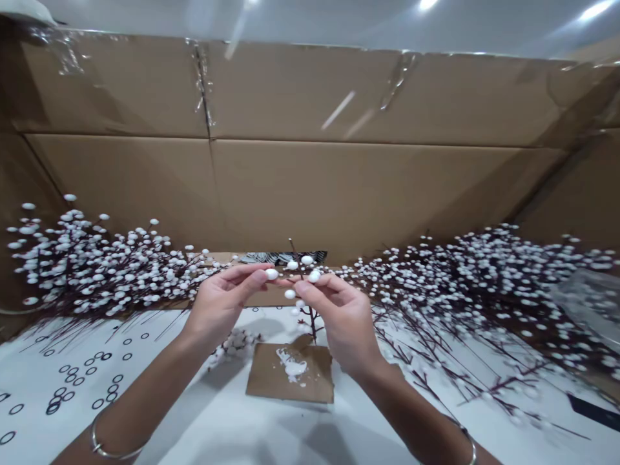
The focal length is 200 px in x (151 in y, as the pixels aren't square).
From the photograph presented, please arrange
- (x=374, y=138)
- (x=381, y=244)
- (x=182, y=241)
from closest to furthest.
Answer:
(x=374, y=138) → (x=182, y=241) → (x=381, y=244)

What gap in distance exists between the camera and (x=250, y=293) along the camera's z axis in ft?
0.690

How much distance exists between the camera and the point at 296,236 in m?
0.563

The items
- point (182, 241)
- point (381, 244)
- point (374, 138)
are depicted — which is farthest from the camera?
point (381, 244)

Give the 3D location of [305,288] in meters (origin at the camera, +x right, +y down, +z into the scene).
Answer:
(-0.006, 0.075, 0.203)

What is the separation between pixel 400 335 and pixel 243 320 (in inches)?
12.80

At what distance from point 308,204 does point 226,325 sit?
39.3cm

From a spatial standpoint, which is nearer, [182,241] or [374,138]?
[374,138]

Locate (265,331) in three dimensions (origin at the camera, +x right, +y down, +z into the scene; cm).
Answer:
(-9.2, 26.7, 39.5)

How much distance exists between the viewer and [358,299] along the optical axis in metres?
0.212

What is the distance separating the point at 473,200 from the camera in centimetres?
59.3

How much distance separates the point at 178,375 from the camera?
0.558 feet

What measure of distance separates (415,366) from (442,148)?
0.560m

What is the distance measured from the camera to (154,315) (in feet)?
1.280

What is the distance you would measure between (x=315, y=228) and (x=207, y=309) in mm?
406

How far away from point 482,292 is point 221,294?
0.576 metres

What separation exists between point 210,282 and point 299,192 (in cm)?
35.1

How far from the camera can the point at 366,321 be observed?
0.662 feet

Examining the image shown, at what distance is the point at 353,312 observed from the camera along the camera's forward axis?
0.198 metres

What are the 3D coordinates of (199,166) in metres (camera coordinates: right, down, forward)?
(-0.237, -0.187, 0.407)

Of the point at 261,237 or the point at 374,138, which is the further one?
the point at 261,237

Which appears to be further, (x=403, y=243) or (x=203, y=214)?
(x=403, y=243)

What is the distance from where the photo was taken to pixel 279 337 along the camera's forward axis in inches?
15.30
